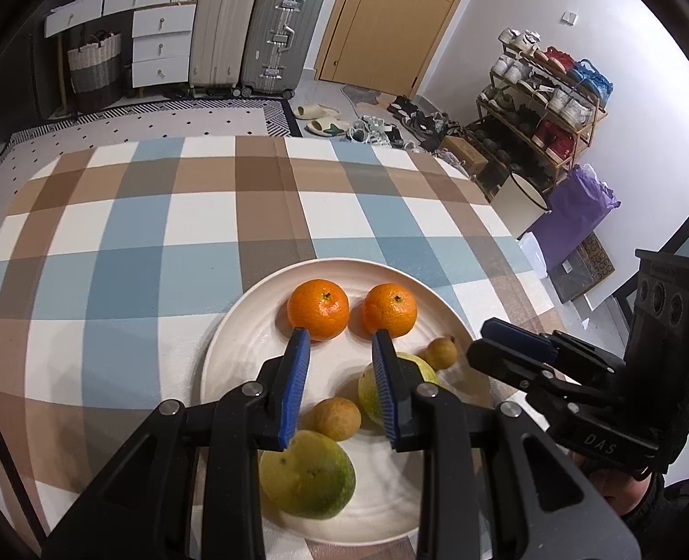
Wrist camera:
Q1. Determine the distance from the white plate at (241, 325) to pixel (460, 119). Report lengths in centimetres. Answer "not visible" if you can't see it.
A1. 225.9

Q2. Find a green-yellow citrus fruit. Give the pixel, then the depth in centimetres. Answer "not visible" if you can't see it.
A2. (311, 479), 10.2 cm

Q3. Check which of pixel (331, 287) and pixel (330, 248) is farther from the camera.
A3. pixel (330, 248)

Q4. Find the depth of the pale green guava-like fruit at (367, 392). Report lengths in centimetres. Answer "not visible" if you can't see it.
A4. 15.3

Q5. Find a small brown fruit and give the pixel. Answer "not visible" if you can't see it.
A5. (337, 418)

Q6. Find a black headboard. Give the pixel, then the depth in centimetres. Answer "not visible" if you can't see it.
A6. not visible

